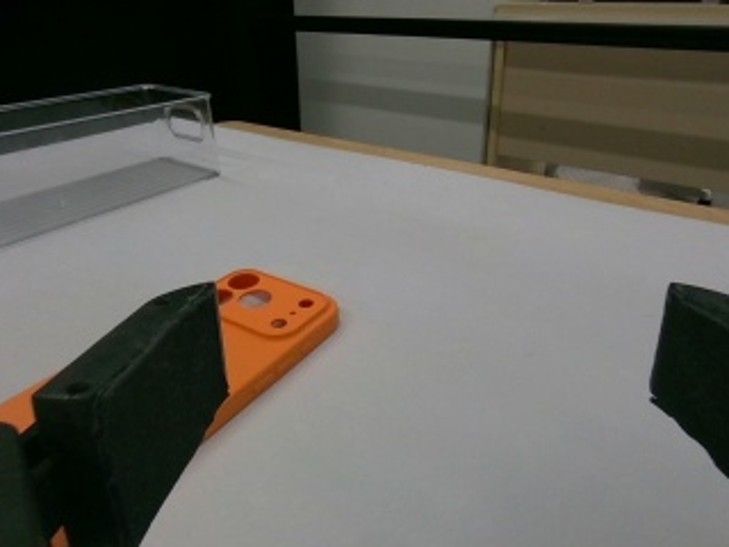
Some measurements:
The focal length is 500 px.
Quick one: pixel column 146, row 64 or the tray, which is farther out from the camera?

pixel column 146, row 64

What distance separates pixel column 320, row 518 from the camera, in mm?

~167 millimeters

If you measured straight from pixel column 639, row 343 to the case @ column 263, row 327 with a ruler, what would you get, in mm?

~186 millimeters

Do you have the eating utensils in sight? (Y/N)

N

